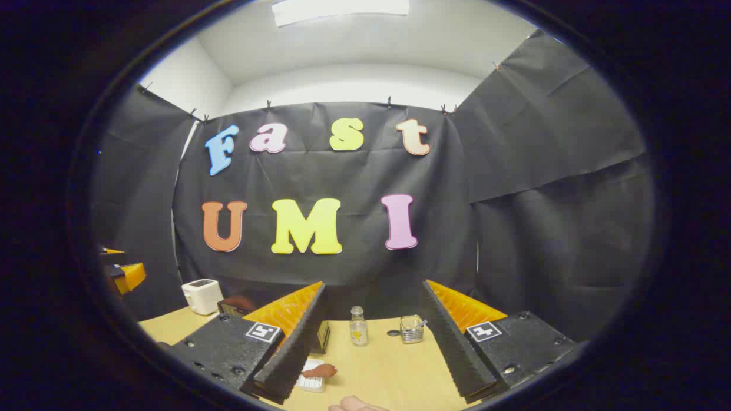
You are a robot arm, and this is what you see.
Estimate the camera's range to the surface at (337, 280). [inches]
32.8 in
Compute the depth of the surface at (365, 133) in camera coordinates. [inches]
40.9 in
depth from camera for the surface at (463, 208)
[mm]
917 mm
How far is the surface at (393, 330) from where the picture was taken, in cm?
59.3 cm
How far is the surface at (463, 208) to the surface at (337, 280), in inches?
30.2 in
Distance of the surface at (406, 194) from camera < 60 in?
yes
